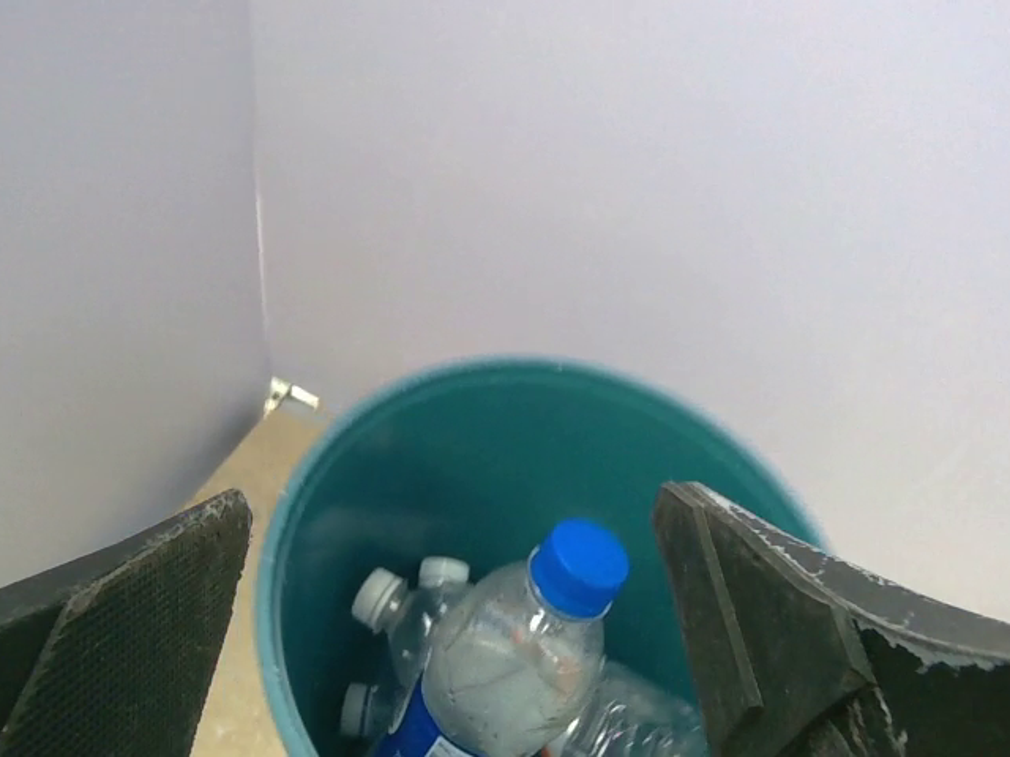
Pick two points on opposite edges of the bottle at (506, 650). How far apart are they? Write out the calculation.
Real size ≈ 6.4 cm
Edges: (443, 619), (592, 692)
Apparent size = √((592 − 443)² + (692 − 619)²) = 166 px
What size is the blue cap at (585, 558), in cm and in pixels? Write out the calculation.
Real size ≈ 3.3 cm
Edges: (553, 607), (605, 529)
Apparent size = √((605 − 553)² + (607 − 529)²) = 94 px
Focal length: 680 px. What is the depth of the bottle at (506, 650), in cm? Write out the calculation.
Distance from the camera = focal length × real size / apparent size = 680 × 6.4 / 166 = 26.2 cm
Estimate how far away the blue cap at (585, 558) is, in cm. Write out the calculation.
Distance from the camera = focal length × real size / apparent size = 680 × 3.3 / 94 = 23.9 cm
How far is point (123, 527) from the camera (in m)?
0.533
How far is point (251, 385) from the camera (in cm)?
65.0
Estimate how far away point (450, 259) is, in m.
0.512
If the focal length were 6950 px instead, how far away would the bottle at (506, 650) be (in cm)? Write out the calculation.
Distance from the camera = focal length × real size / apparent size = 6950 × 6.4 / 166 = 268.0 cm
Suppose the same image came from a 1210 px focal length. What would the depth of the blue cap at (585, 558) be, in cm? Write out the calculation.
Distance from the camera = focal length × real size / apparent size = 1210 × 3.3 / 94 = 42.5 cm
